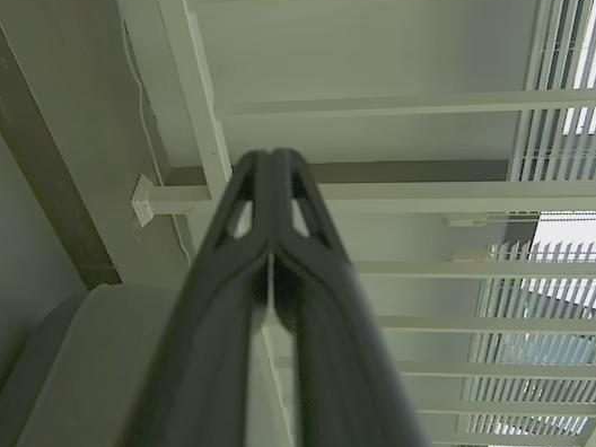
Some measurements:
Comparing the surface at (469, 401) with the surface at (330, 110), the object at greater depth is the surface at (469, 401).
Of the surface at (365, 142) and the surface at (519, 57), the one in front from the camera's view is the surface at (519, 57).
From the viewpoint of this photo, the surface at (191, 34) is 72.5 centimeters away.
